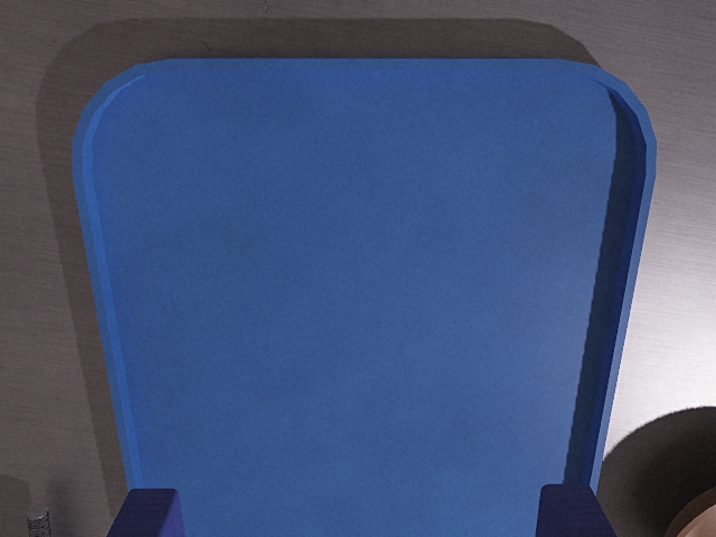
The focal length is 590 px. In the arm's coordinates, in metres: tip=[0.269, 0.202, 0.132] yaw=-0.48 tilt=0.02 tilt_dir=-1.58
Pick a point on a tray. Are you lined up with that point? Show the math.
Tray: at (363, 284)
Spot straight below the gripper: (355, 301)
Offset right in the picture ≈ 0.003 m
Offset up in the picture ≈ 0.006 m
Picture right, in the arm's axes = (cos(yaw), sin(yaw)) = (cos(-0.48), sin(-0.48)) = (0.887, -0.462)
Picture up, in the arm's axes = (-sin(yaw), cos(yaw)) = (0.462, 0.887)
Move = offset right · picture right + offset up · picture up = 0.003 · (0.887, -0.462) + 0.006 · (0.462, 0.887) = (0.005, 0.004) m
New position = tip + move = (0.269, 0.202) + (0.005, 0.004) = (0.274, 0.206) m
Length of the move = √(0.005² + 0.004²) = 0.006 m
Lined up (within 0.02 m)? 0.006 < 0.02, so yes
